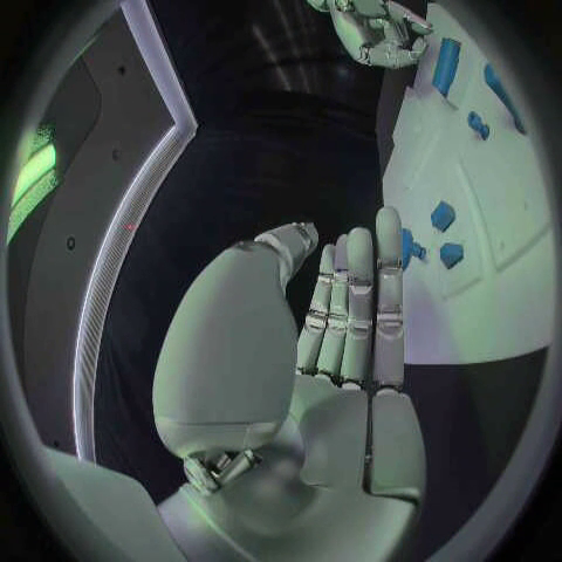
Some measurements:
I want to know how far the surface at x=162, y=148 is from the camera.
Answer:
about 114.2 centimeters
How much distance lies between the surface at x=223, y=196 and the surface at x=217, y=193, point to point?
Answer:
about 6.3 centimeters
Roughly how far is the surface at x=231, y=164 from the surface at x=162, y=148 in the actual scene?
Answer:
about 95.0 centimeters
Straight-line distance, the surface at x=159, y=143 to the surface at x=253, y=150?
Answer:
about 111.3 centimeters
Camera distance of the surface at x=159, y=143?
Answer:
about 111.5 centimeters
